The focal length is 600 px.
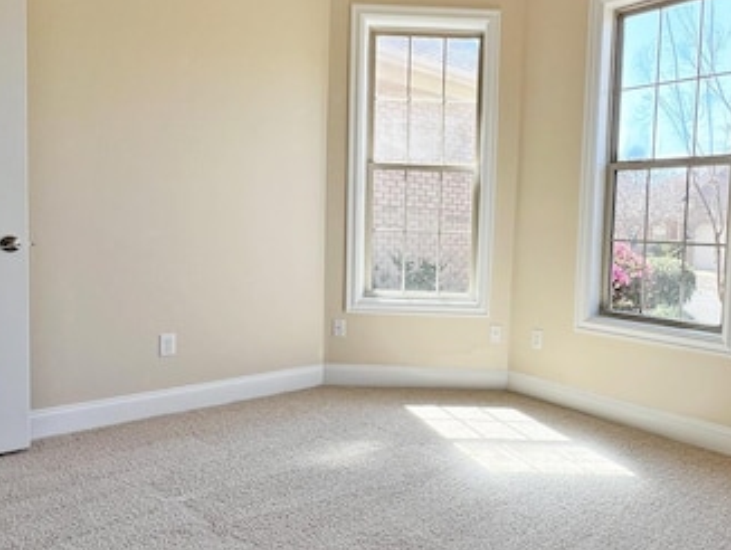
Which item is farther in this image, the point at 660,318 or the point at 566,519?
the point at 660,318

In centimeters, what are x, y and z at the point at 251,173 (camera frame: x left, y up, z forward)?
(62, 60, 367)

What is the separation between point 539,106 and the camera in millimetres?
3513

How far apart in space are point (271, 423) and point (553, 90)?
248 centimetres

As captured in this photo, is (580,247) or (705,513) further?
(580,247)

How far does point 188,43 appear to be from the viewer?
11.1 feet

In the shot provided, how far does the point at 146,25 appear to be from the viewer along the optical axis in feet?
10.7

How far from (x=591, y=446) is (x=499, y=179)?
5.61 ft

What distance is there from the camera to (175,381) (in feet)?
11.6

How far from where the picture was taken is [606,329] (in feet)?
10.5

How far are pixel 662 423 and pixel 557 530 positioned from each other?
125 centimetres

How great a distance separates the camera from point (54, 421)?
317 cm

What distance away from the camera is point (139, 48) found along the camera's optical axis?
10.7 feet

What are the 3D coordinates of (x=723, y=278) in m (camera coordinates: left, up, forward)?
(-1.79, -0.02, 2.71)

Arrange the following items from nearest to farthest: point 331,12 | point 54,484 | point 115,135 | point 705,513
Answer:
point 705,513, point 54,484, point 115,135, point 331,12

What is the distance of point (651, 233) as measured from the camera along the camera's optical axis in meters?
3.08

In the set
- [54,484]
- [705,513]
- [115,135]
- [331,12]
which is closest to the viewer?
[705,513]

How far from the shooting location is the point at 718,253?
2.75 meters

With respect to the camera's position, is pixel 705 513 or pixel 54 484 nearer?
pixel 705 513

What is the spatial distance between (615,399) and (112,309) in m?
2.69

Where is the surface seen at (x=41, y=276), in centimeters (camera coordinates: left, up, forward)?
(146, 0, 311)

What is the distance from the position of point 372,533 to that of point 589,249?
2029mm

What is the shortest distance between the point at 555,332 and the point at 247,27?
2.52 m
